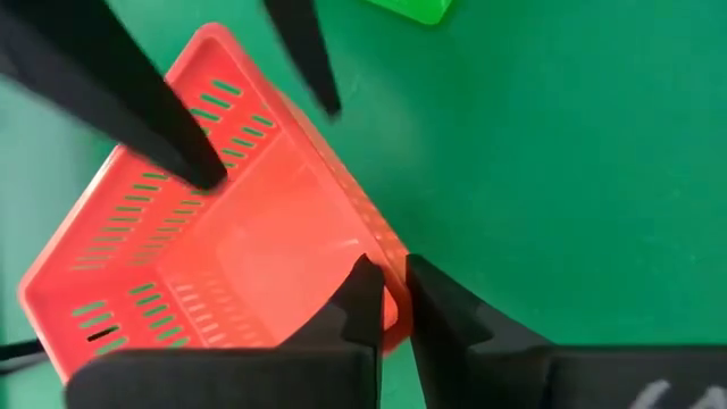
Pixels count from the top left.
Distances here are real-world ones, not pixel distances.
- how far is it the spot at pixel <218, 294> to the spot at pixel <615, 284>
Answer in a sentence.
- The straight-line distance between the spot at pixel <218, 294> and the spot at pixel <615, 284> is 204 mm.
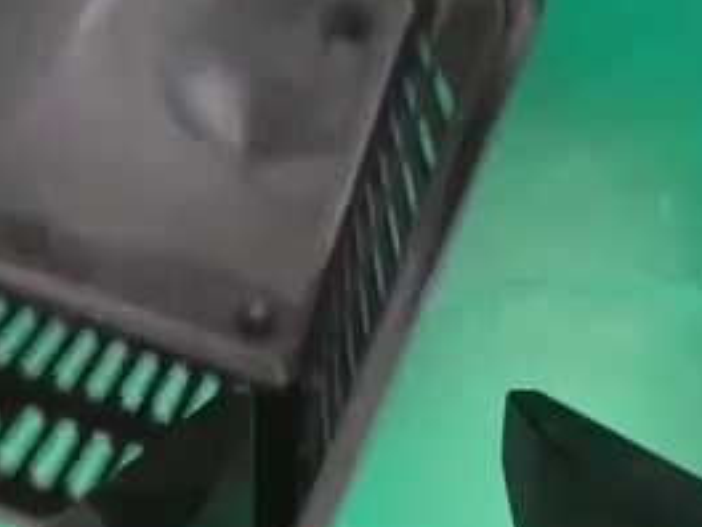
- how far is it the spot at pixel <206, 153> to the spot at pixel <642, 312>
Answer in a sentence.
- The straight-line distance between the spot at pixel <206, 153> and the spot at pixel <642, 312> is 100 mm.
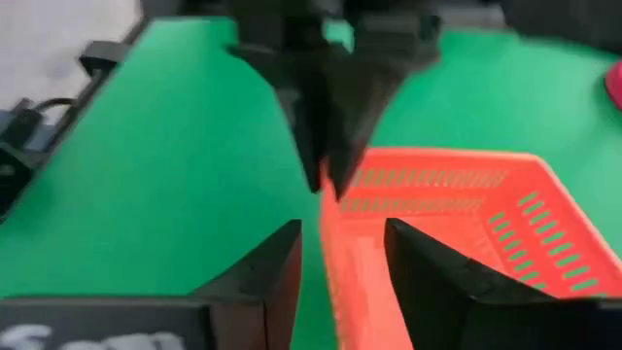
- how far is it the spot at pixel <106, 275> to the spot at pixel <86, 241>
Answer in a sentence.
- The straight-line distance between the spot at pixel <106, 275> and the spot at pixel <86, 241> is 29 mm.
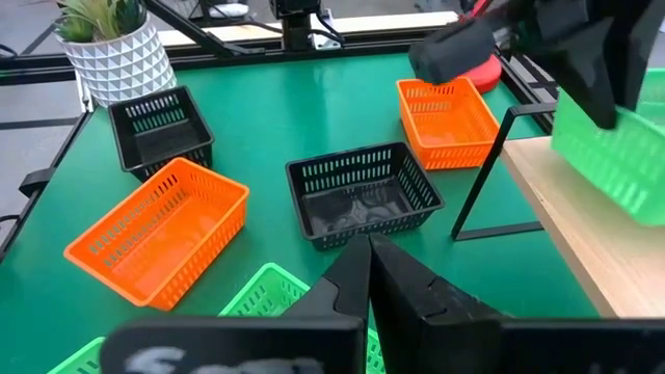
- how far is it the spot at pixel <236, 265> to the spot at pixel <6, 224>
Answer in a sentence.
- The straight-line distance between the spot at pixel <236, 265> and the spot at pixel <6, 224> is 291 mm.
